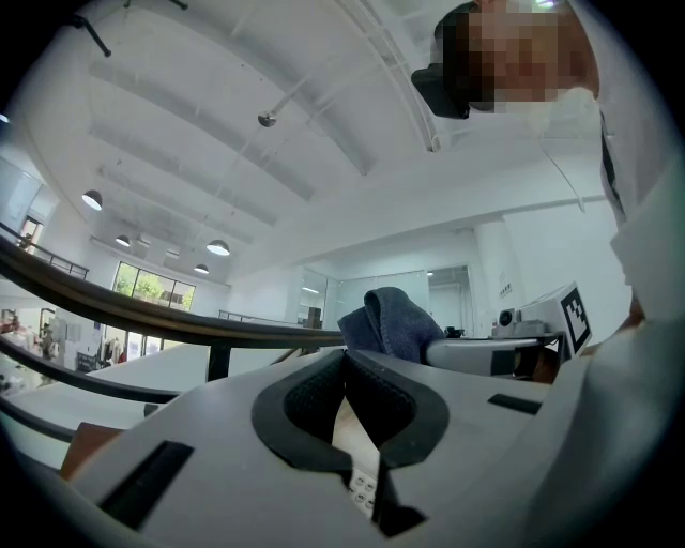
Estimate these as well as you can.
I want to know how far the spot at (475, 215) is from the camera. Measure in m. approx. 1.91 meters
Please tell me the depth of the spot at (325, 290) as seen from the camera. Measure in m. approx. 5.57 meters
If I'm looking through this camera, how far away is the spot at (406, 149)? Measure in m. approx. 2.75 meters
Let me know the depth of the spot at (216, 350). Measure in m. approx. 0.37 meters
ok so the spot at (297, 368) and the spot at (250, 268), which one is further away from the camera in this shot the spot at (250, 268)
Give me the depth of the spot at (444, 223). Measure in m. approx. 2.19 meters
Can you measure the spot at (325, 290) to the spot at (406, 149)? Measure in m. approx. 4.66 meters
